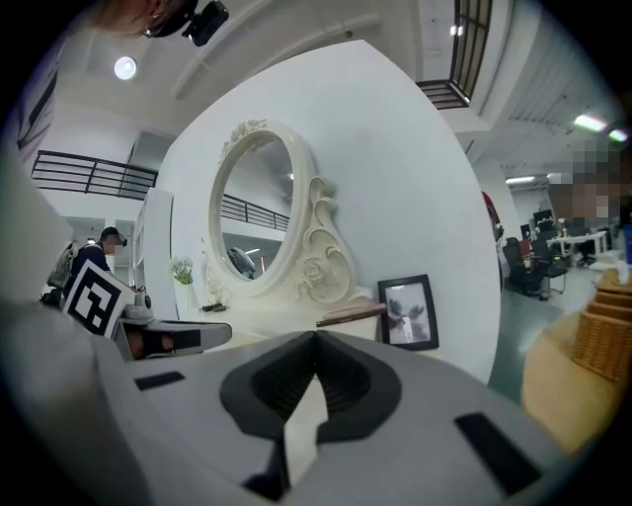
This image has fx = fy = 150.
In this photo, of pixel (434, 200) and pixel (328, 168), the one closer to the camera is pixel (434, 200).
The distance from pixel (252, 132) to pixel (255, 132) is 1.4 cm.
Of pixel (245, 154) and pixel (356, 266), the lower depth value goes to pixel (356, 266).
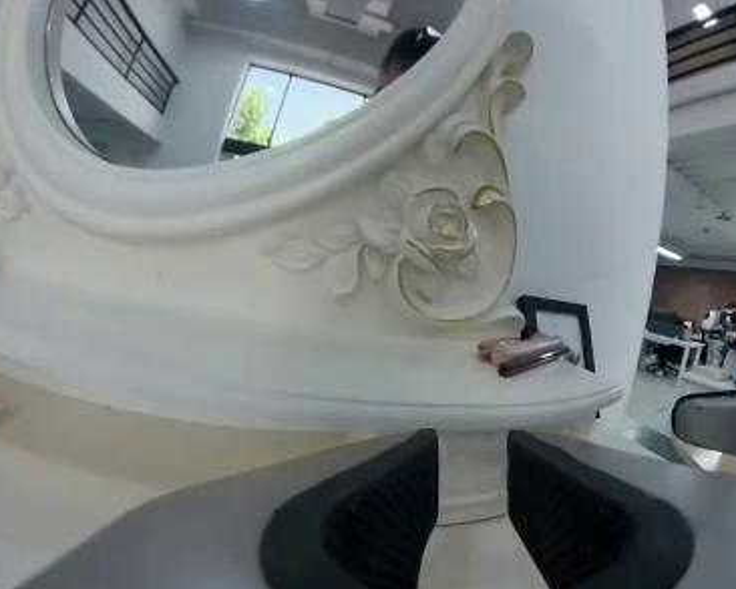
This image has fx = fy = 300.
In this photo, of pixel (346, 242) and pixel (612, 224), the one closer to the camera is pixel (346, 242).
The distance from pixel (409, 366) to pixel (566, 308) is 26.0 cm.
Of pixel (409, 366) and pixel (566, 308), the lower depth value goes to pixel (409, 366).
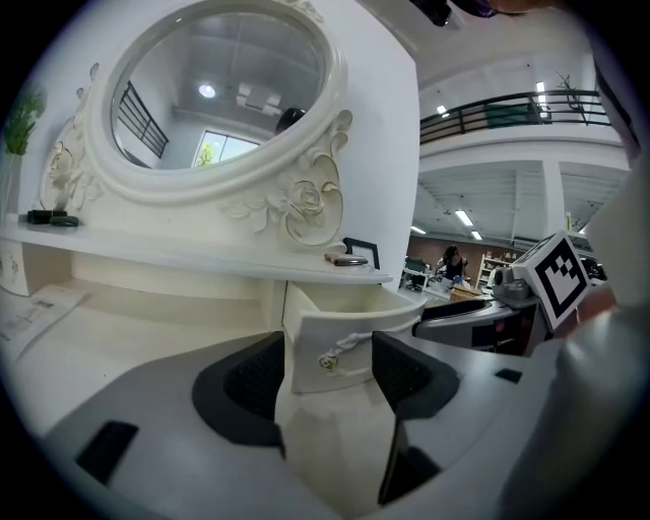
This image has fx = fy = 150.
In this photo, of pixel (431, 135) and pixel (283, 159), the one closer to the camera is pixel (283, 159).
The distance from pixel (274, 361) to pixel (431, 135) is 355.8 cm.
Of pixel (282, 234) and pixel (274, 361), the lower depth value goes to pixel (274, 361).
